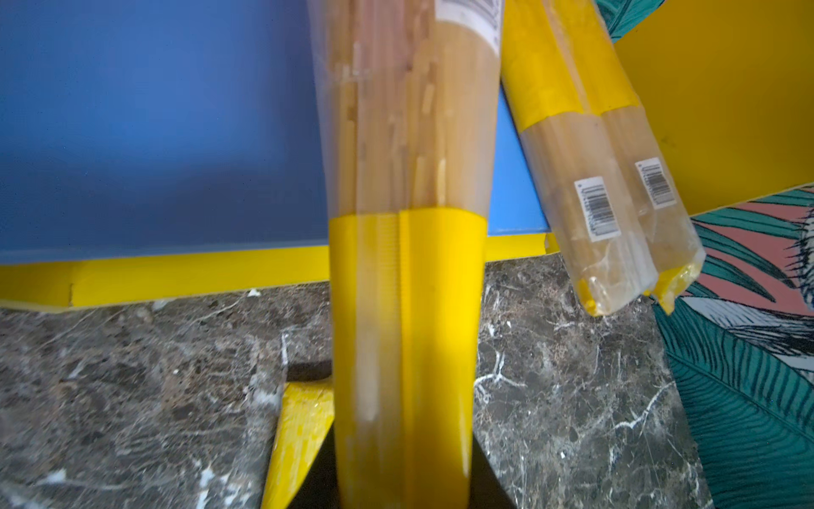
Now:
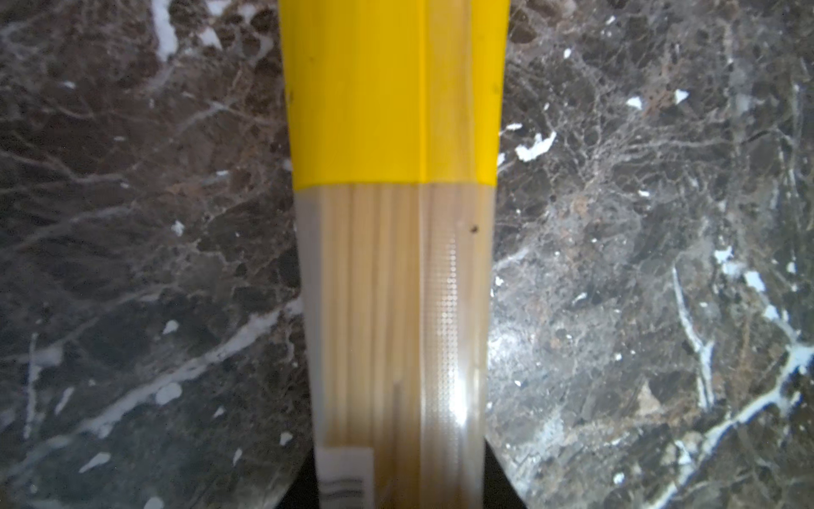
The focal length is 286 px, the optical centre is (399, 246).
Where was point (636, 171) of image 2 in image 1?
out of view
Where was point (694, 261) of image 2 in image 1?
out of view
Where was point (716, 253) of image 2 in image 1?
out of view
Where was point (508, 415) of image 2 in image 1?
out of view
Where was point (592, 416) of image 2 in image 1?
out of view
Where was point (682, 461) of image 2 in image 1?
out of view
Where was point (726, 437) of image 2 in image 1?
out of view
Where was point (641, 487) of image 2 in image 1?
out of view
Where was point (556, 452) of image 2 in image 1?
out of view
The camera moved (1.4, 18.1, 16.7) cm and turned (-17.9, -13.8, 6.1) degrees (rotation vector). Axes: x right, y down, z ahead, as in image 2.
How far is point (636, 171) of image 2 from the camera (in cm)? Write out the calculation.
In image 1: out of view, so can't triangulate
Depth by eye ≈ 13.4 cm
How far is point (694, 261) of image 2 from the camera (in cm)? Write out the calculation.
In image 1: out of view, so can't triangulate
Depth by eye ≈ 14.2 cm
